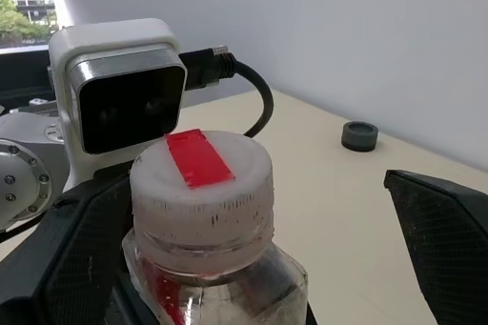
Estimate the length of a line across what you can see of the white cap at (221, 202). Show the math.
Real span ≈ 3.4 cm
Opposite edges: (134, 210), (272, 198)
Apparent span = √((272 − 134)² + (210 − 198)²) = 139 px
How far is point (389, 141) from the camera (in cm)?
68.4
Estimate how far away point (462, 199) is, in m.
0.075
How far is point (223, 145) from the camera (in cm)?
10.3
